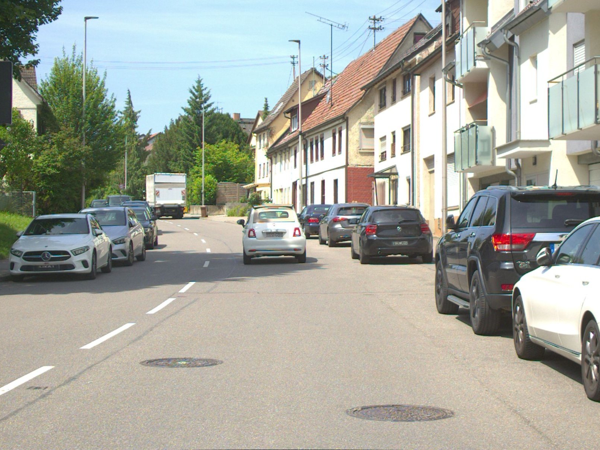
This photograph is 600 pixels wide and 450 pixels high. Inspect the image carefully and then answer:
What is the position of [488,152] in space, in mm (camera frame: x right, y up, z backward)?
(5285, 2027, -36209)

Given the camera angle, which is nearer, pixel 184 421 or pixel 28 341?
pixel 184 421

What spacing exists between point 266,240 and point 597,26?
31.7 feet

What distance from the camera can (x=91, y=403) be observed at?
10103 mm

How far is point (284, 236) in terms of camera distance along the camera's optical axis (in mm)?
32120

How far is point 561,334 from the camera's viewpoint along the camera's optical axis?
11.3 meters

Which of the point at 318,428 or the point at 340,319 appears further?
the point at 340,319

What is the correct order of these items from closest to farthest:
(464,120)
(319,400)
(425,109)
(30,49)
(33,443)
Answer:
1. (33,443)
2. (319,400)
3. (30,49)
4. (464,120)
5. (425,109)

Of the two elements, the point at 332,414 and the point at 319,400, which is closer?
the point at 332,414

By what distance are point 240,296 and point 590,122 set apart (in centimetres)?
780

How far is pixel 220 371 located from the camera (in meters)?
12.1

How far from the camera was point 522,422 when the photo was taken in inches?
369

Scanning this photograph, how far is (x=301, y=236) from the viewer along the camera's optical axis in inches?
1261

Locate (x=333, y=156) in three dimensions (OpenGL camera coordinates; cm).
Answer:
(178, 359, -6750)

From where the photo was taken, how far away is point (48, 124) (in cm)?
5790

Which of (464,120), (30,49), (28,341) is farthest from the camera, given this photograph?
(464,120)

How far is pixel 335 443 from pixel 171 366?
4.29 meters

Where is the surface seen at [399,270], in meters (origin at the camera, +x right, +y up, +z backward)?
(2.27, -1.05, -29.40)

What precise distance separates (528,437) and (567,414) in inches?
42.3

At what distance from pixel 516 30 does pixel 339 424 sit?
82.4 ft

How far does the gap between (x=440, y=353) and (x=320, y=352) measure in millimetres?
1288

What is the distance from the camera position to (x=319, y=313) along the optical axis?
18795 mm

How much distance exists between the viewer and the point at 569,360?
36.6ft
